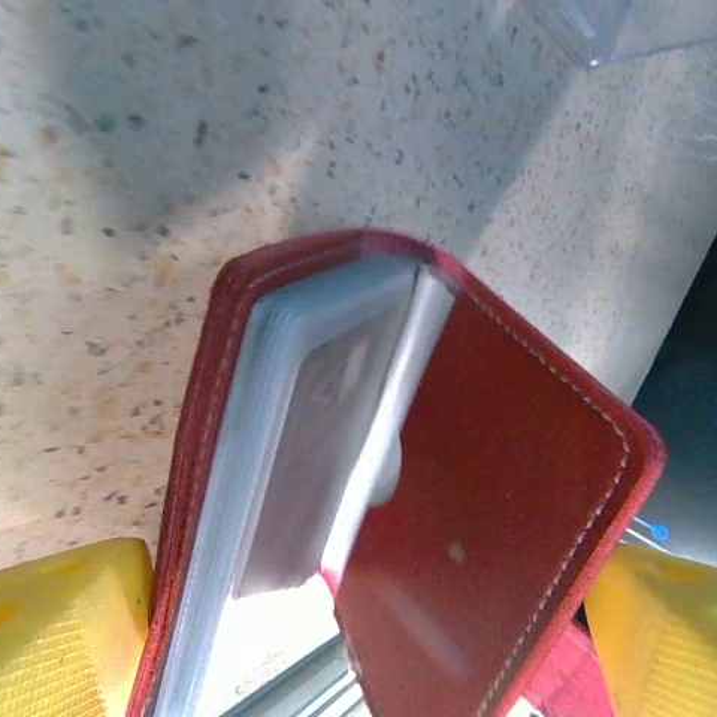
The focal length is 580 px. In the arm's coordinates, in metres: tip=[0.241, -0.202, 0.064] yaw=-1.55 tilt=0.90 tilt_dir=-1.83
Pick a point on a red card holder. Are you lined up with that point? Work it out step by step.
Red card holder: pixel (510, 508)
Spot straight below the gripper: (163, 414)
Error right in the picture ≈ 0.024 m
Error up in the picture ≈ 0.002 m
Picture right, in the arm's axes = (cos(yaw), sin(yaw)) = (cos(-1.55), sin(-1.55)) = (0.021, -1.000)
Picture up, in the arm's axes = (-sin(yaw), cos(yaw)) = (1.000, 0.021)
Move = error right · picture right + error up · picture up = 0.024 · (0.021, -1.000) + 0.002 · (1.000, 0.021) = (0.003, -0.024) m
Target = tip + move = (0.241, -0.202) + (0.003, -0.024) = (0.244, -0.226) m
Distance to move = √(0.003² + (-0.024)²) = 0.024 m
Lined up (within 0.02 m)? 0.024 ≥ 0.02, so no
